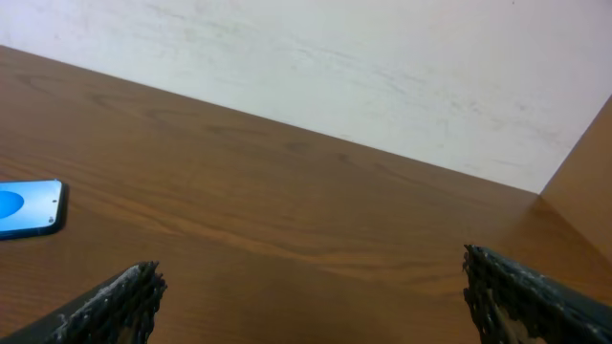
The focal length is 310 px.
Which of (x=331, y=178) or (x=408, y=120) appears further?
(x=408, y=120)

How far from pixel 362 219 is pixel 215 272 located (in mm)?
209

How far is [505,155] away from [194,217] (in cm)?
61.8

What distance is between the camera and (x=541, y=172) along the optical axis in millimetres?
650

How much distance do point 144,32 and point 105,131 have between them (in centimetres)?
22.4

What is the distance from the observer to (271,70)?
566 mm

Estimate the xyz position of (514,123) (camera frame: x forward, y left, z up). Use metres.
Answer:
(0.600, -0.413, 0.091)

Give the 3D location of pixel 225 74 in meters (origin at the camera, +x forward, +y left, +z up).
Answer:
(0.572, 0.144, 0.178)

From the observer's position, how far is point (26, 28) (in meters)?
0.546

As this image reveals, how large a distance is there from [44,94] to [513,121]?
0.811 meters

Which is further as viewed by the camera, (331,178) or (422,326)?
(331,178)

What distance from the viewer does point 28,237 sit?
261mm

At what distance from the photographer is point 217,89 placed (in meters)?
0.588

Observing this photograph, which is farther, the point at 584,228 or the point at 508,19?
the point at 584,228

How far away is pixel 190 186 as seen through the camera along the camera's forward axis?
37.5 centimetres

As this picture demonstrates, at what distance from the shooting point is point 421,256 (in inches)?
15.02

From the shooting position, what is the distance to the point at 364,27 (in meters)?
0.526
